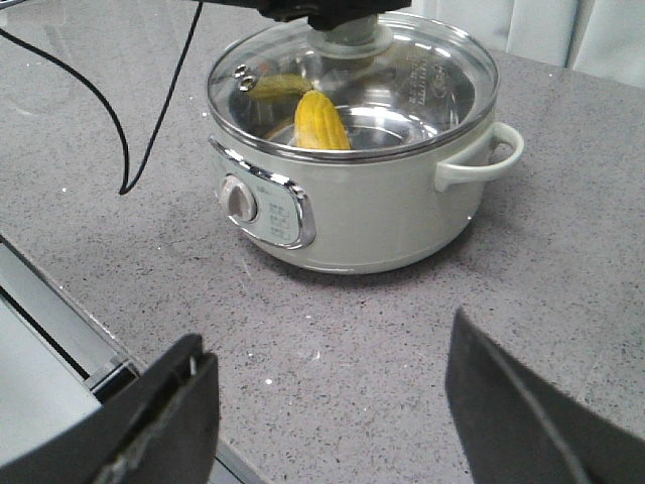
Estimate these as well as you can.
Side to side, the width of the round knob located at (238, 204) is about 3.6 centimetres.
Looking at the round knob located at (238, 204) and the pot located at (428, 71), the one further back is the pot.
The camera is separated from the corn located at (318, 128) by 43.8 centimetres.
